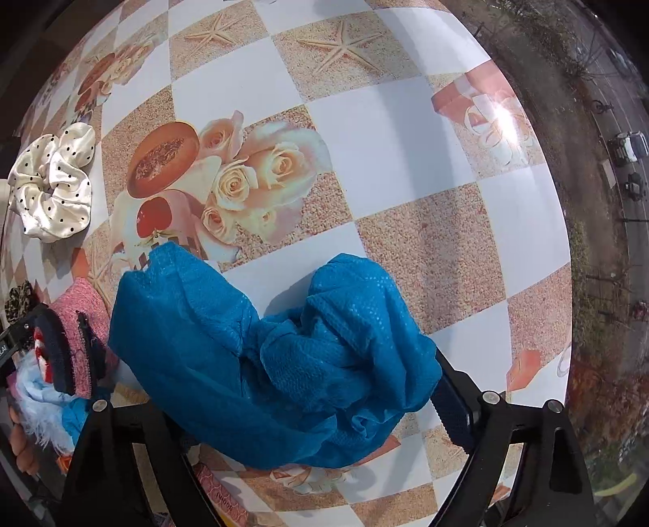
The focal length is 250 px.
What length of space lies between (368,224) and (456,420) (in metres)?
0.088

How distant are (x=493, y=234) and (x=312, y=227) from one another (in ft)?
0.293

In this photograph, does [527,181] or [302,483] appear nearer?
[527,181]

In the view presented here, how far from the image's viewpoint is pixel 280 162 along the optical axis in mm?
104

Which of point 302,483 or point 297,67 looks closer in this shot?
point 297,67

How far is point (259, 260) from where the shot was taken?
0.362 ft

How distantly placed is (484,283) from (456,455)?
12.3 cm

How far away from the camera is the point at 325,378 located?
7.0 centimetres

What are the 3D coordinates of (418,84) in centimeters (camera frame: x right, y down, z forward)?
(4.7, -9.9, 9.5)

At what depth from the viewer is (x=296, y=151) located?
10.3 centimetres

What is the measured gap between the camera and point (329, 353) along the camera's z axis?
0.074m

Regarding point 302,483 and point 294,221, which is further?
point 302,483

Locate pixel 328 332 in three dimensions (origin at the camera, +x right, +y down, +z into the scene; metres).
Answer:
(0.001, 0.017, 0.076)

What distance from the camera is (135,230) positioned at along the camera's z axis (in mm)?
108

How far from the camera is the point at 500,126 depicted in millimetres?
94

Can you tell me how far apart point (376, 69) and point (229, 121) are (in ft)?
0.262

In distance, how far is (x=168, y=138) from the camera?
0.101 metres

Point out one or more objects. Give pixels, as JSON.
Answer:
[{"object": "cream polka-dot scrunchie", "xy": [53, 182]}, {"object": "crumpled blue mesh cloth", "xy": [203, 324]}]
